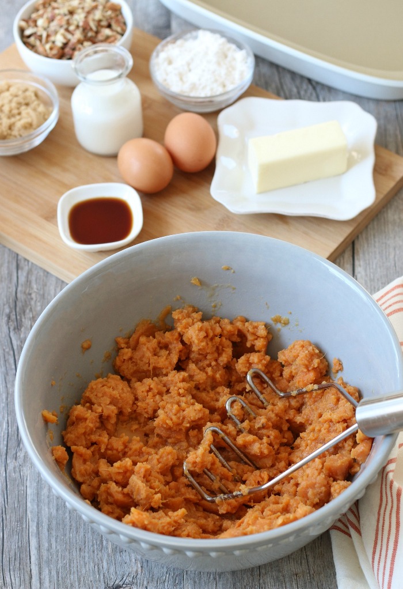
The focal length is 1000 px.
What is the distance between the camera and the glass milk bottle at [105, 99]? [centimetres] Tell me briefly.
Roughly 92.2 cm.
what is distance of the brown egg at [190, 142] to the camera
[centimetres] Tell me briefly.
About 90.4 cm.
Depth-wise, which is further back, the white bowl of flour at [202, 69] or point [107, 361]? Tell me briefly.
Farther: the white bowl of flour at [202, 69]
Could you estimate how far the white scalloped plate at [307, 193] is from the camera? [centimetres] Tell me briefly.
Roughly 91.1 cm.
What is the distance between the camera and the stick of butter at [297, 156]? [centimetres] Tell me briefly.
90.0 cm.
